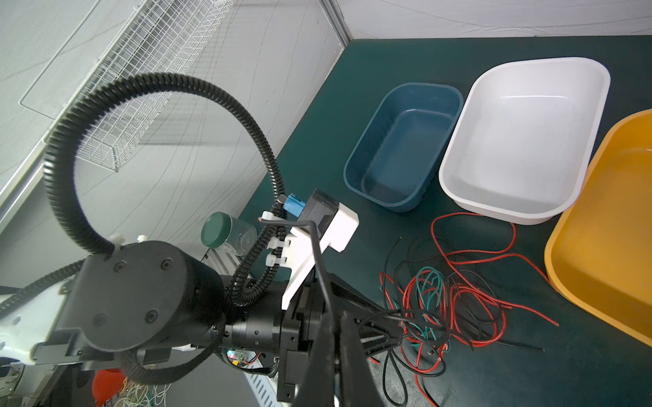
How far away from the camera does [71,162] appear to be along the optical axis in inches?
3.91

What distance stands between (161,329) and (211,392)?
0.545 m

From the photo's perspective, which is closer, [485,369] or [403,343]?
[485,369]

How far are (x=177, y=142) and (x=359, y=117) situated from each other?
46.0 centimetres

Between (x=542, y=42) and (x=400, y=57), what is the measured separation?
29.2 centimetres

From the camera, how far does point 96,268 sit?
0.452 feet

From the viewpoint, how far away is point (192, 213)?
64.2cm

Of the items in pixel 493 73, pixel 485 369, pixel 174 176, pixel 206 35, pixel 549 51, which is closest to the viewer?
pixel 485 369

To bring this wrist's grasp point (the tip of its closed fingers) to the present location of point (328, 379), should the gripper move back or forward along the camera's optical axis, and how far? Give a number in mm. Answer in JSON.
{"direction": "back", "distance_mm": 32}

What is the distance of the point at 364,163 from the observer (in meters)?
0.509

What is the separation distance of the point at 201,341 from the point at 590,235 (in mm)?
456

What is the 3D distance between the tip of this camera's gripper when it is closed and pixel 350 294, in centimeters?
13.3

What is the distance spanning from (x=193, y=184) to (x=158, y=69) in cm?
26.2

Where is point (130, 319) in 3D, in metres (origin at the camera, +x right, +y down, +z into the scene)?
(-0.115, 0.064, 0.127)

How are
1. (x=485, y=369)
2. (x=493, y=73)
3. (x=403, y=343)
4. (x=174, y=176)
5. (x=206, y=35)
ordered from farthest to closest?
(x=174, y=176) → (x=206, y=35) → (x=493, y=73) → (x=403, y=343) → (x=485, y=369)

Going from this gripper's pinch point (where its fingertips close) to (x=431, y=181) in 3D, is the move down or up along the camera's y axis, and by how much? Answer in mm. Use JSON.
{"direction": "up", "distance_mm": 76}

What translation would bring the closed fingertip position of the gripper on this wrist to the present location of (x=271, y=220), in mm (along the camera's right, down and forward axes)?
(-49, -33, 84)

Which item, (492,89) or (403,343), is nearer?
(403,343)

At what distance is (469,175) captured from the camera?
15.98 inches

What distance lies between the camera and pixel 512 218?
31.8cm

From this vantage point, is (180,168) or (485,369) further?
(180,168)

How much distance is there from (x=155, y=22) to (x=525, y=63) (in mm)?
673

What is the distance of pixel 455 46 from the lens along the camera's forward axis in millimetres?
535

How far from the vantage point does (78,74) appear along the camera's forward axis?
0.415 m

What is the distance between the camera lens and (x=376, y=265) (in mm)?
433

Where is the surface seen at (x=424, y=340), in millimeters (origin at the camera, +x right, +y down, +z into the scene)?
(131, 201, 339)

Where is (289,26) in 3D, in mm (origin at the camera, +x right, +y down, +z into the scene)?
(-134, -448, 642)
